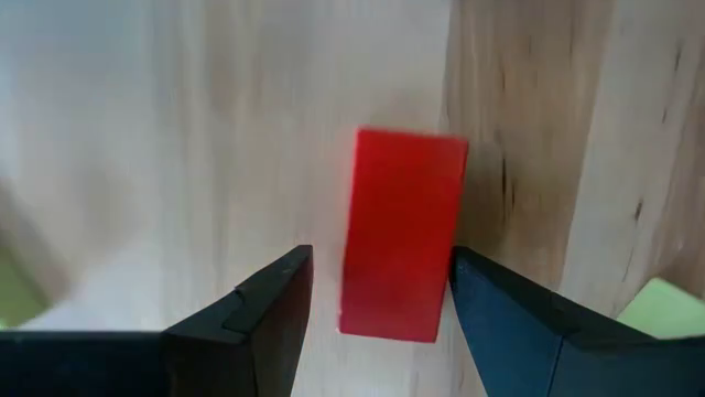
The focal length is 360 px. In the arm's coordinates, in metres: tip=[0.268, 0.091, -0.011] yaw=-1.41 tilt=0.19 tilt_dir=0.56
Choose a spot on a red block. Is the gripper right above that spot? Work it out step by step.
Red block: at (402, 233)
Going straight down, the gripper lands at: (387, 264)
Gap right in the picture ≈ 0.004 m
Gap up in the picture ≈ 0.013 m
Picture right, in the arm's axes = (cos(yaw), sin(yaw)) = (cos(-1.41), sin(-1.41)) = (0.160, -0.987)
Picture up, in the arm's axes = (-sin(yaw), cos(yaw)) = (0.987, 0.160)
Move = gap right * picture right + gap up * picture up = 0.004 * (0.160, -0.987) + 0.013 * (0.987, 0.160) = (0.013, -0.002) m
New position = tip + move = (0.268, 0.091) + (0.013, -0.002) = (0.281, 0.089) m
Length of the move = sqrt(0.013^2 + (-0.002)^2) = 0.013 m
Lined up (within 0.02 m)? 0.013 < 0.02, so yes
